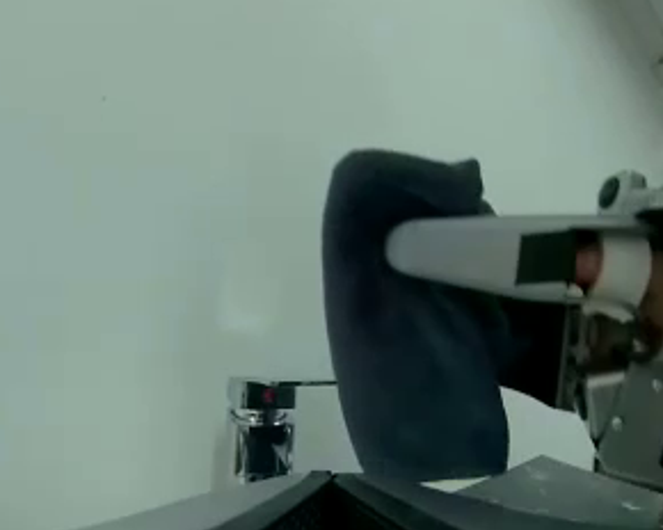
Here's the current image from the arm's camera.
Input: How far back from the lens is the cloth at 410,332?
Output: ~14.7 centimetres
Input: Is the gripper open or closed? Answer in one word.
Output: Closed
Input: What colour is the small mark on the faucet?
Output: The small mark on the faucet is red.
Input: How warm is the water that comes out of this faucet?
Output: I can't tell the water's temperature from a photo.
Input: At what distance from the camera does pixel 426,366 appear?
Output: ~14.5 centimetres
